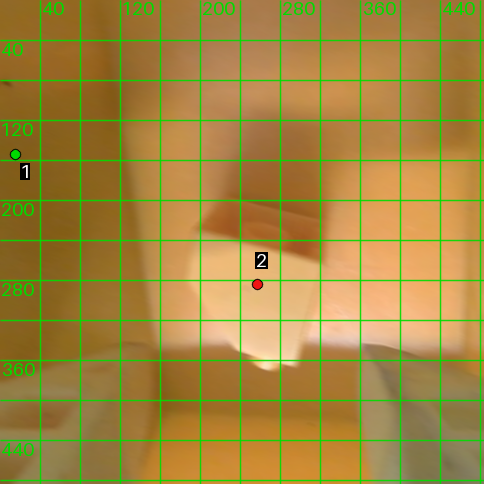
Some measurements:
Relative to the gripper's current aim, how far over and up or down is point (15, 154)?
51 mm to the left and 37 mm up, roughly.

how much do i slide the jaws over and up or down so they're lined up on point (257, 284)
Needs 0 mm to the right and 7 mm up to point at point (257, 284).

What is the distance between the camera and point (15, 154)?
Point (15, 154) sits about 97 mm away.

